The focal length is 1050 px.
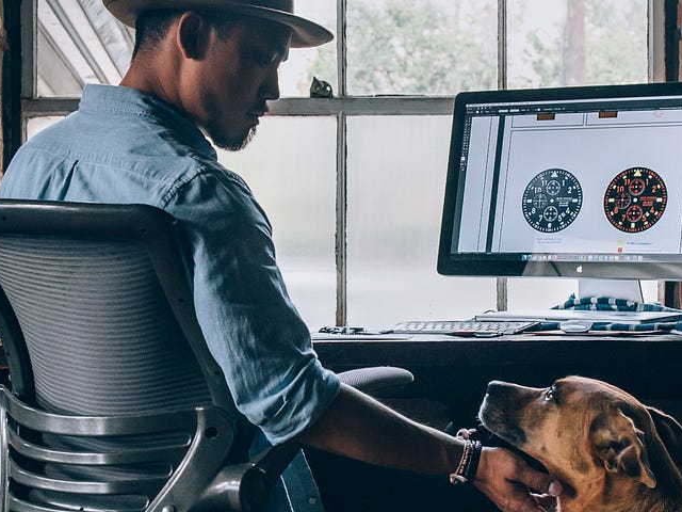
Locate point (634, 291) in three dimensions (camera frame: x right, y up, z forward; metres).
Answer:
(0.64, -0.08, 2.25)

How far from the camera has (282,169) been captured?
281cm

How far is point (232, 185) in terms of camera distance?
3.70 feet

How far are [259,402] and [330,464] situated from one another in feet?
4.22

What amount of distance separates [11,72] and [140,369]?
6.19ft

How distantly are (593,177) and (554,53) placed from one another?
2.07ft

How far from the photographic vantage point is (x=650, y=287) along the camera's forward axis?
2.74 meters

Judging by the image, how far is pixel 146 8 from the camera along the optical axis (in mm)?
1417

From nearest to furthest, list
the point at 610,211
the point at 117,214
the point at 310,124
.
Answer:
the point at 117,214
the point at 610,211
the point at 310,124

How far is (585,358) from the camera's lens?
1787 millimetres

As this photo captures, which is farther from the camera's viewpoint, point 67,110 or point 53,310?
point 67,110

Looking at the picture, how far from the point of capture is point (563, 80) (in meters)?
2.72

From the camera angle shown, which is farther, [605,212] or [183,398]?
[605,212]

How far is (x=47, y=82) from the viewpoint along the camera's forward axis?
9.35 feet

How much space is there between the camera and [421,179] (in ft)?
9.09

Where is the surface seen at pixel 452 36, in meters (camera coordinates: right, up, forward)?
(0.29, 0.58, 2.75)

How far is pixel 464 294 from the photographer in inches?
109

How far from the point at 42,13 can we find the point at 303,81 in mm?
708

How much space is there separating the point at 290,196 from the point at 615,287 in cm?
94

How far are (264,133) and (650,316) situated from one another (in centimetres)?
118

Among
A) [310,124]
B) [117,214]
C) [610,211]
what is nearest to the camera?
[117,214]

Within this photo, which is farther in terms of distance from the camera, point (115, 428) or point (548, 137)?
point (548, 137)

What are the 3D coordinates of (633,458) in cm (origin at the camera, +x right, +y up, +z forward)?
(41, -28, 145)
